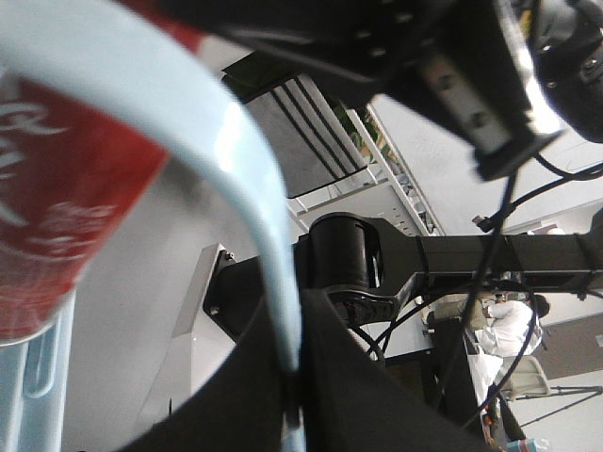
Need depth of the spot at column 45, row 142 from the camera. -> Somewhere near 111mm.
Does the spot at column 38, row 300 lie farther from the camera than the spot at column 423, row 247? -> no
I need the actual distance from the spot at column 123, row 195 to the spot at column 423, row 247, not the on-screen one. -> It's about 349mm.
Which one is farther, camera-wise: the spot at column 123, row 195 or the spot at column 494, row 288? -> The spot at column 494, row 288 is further away.
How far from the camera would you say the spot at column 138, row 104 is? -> The depth is 61mm.
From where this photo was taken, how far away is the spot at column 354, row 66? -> About 161mm.
